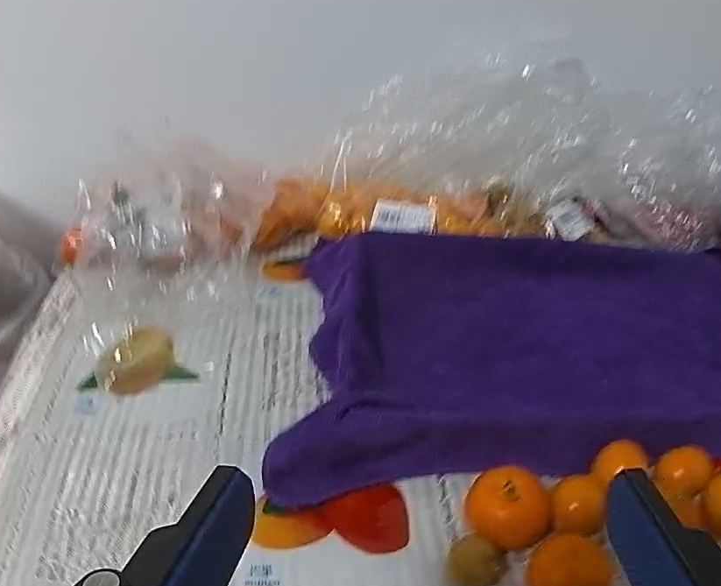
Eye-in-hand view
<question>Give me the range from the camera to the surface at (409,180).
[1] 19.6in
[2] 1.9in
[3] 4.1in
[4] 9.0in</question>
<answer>[1]</answer>
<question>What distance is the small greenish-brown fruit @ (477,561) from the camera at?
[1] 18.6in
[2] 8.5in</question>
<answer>[2]</answer>
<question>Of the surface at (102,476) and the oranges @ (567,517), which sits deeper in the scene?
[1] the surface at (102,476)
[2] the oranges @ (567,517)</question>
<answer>[1]</answer>
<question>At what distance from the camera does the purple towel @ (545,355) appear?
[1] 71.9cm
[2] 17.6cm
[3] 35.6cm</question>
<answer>[3]</answer>
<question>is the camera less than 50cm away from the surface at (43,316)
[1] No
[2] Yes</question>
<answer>[2]</answer>
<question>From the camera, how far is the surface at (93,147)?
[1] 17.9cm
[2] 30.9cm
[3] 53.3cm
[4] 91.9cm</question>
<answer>[3]</answer>
